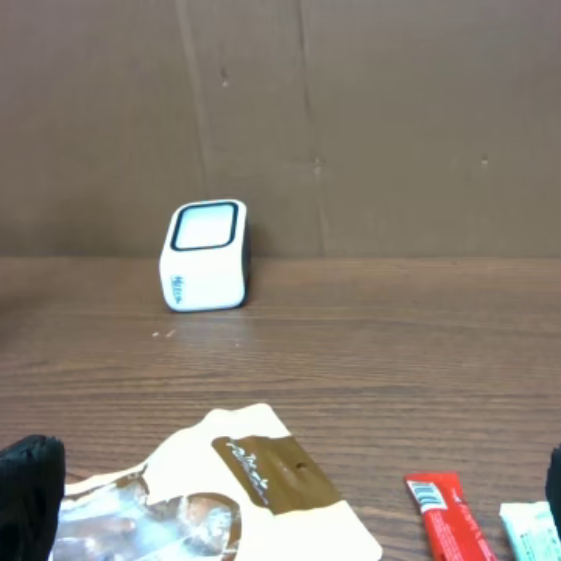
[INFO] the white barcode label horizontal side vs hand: right
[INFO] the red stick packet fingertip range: 21.3cm
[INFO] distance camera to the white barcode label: 30.2cm
